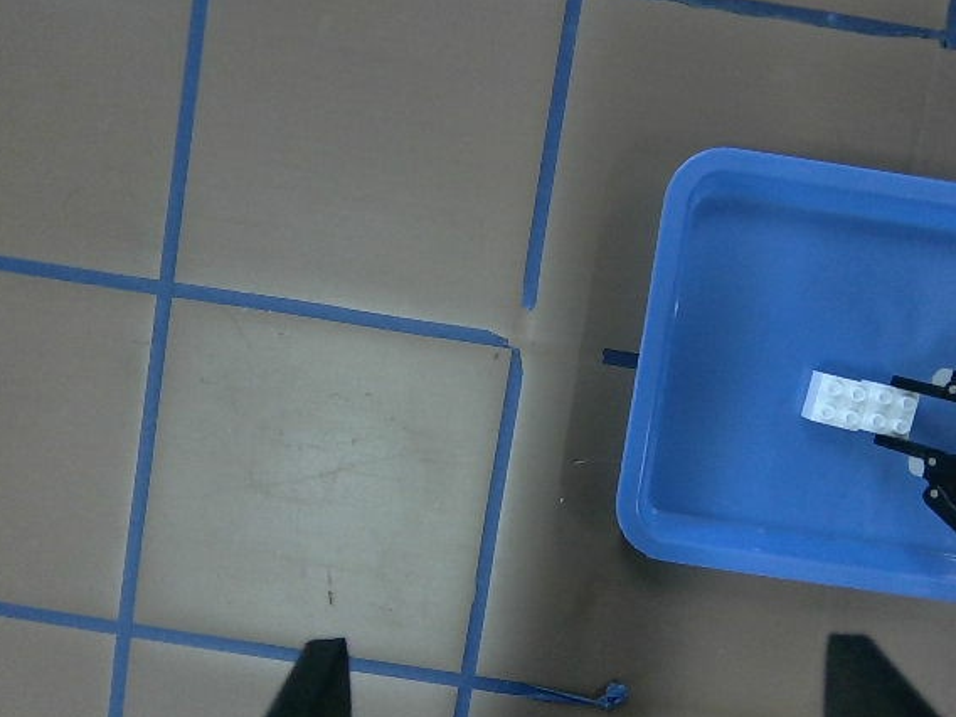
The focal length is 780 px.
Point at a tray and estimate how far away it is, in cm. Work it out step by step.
Position in the image: (798, 268)
Endpoints: (836, 585), (895, 175)
Span in pixels = sqrt((895 - 836)**2 + (585 - 175)**2) = 414 px
Real span ~ 26.4 cm
Distance = focal length * real span / span in pixels = 780 * 26.4 / 414 = 49.7 cm
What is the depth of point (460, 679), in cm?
54.2
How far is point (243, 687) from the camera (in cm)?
54.3
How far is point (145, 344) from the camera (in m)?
0.524
